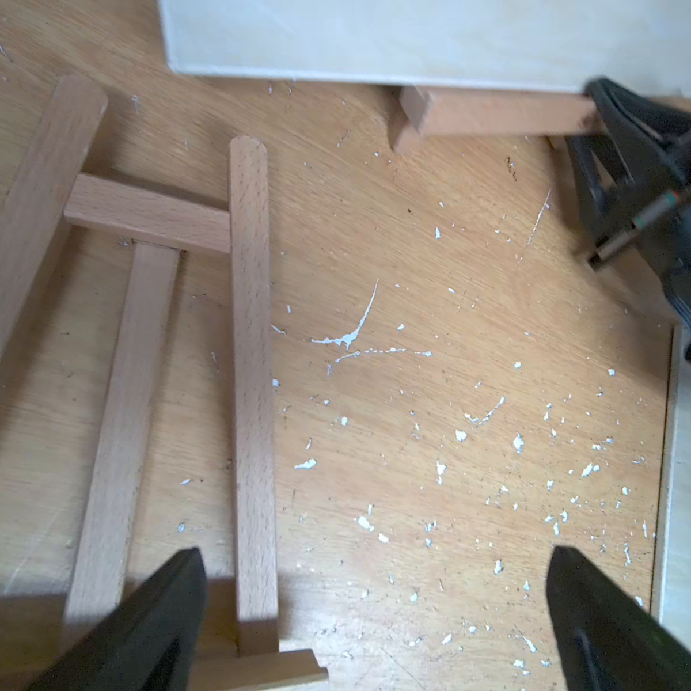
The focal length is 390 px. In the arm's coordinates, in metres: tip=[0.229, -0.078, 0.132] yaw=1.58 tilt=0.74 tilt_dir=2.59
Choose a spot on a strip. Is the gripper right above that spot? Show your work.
Strip: at (141, 337)
Going straight down, the gripper lands at: (276, 492)
Offset right in the image ≈ -0.061 m
Offset up in the image ≈ 0.069 m
Image right, in the arm's axes = (cos(yaw), sin(yaw)) = (cos(1.58), sin(1.58)) = (-0.009, 1.000)
Image up, in the arm's axes = (-sin(yaw), cos(yaw)) = (-1.000, -0.009)
Move = offset right · image right + offset up · image up = -0.061 · (-0.009, 1.000) + 0.069 · (-1.000, -0.009) = (-0.068, -0.062) m
New position = tip + move = (0.229, -0.078) + (-0.068, -0.062) = (0.161, -0.140) m
Distance to move = √((-0.068)² + (-0.062)²) = 0.092 m
Lined up (within 0.02 m)? 0.092 ≥ 0.02, so no
